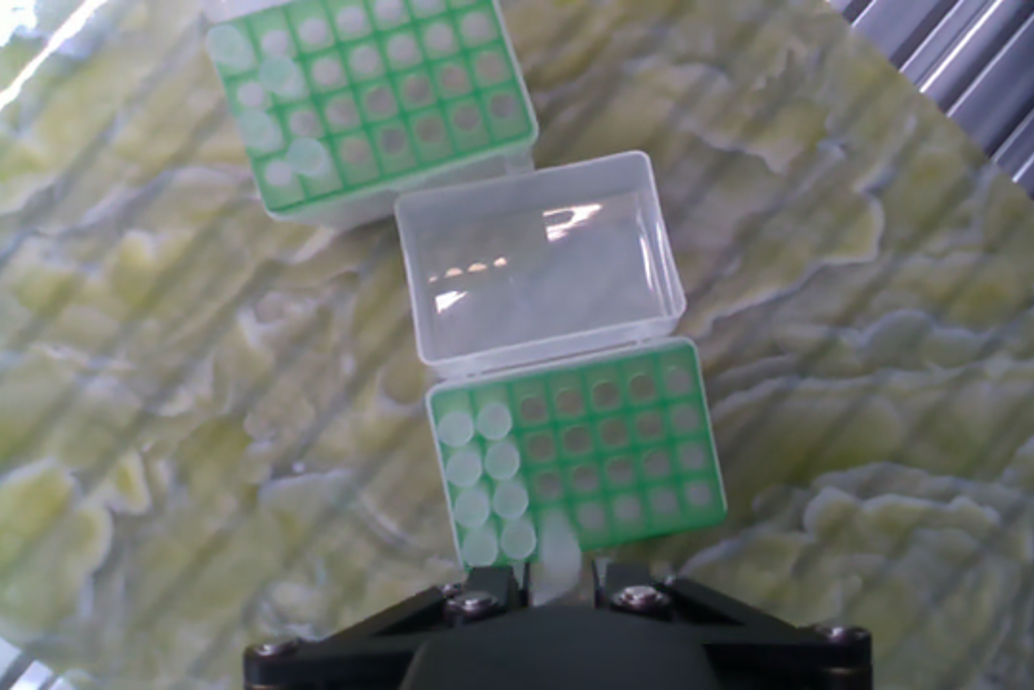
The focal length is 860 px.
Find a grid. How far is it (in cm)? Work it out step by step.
Pixel: (374, 89)
Opposite edges: (237, 124), (507, 45)
Span in pixels = sqrt((507 - 237)^2 + (124 - 45)^2) = 281 px
Real span: about 11.9 cm
Distance = focal length * real span / span in pixels = 860 * 11.9 / 281 = 36.4 cm
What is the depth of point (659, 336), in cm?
41.7
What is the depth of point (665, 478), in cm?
38.9
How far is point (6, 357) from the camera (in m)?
0.501
